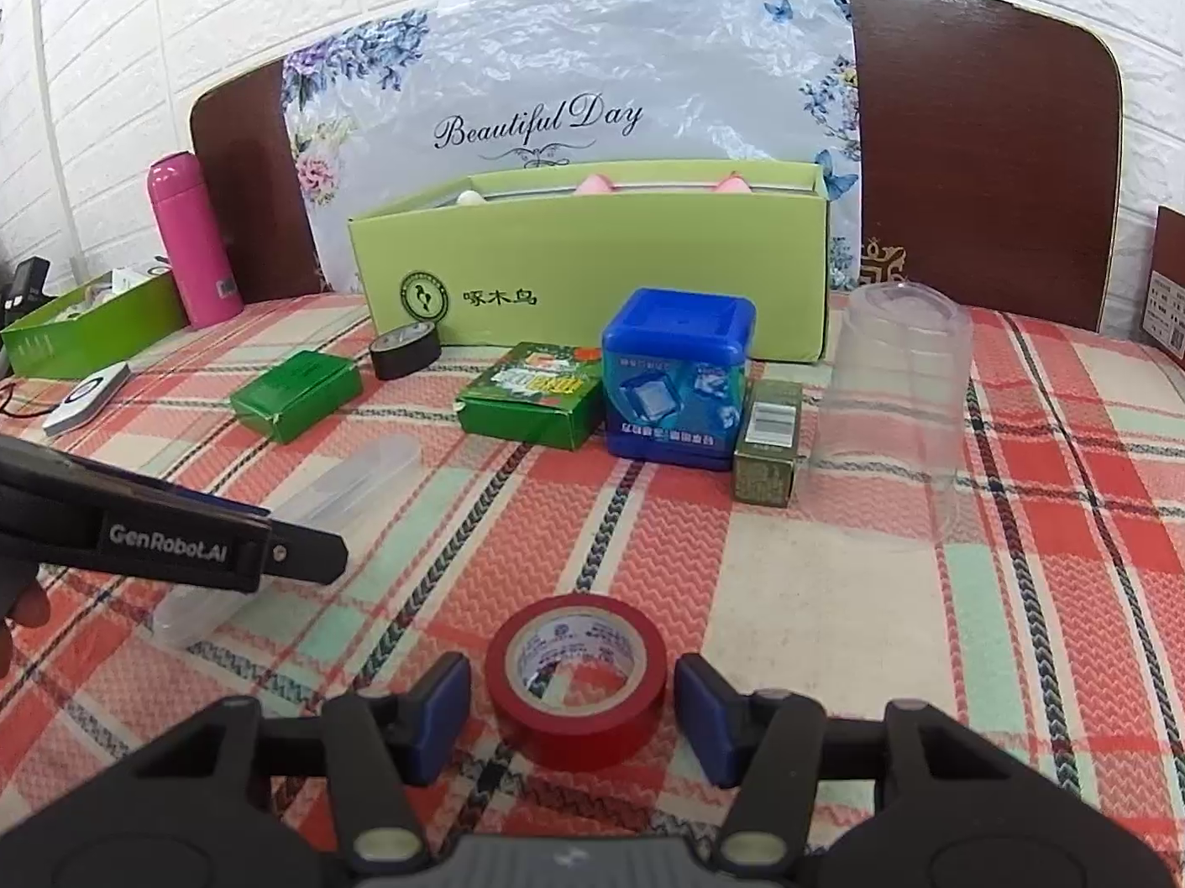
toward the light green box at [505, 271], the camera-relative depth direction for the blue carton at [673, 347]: farther
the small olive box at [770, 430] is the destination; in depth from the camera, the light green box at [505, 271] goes closer
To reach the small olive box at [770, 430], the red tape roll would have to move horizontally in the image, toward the right.
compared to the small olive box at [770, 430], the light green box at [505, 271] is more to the left in this shot.
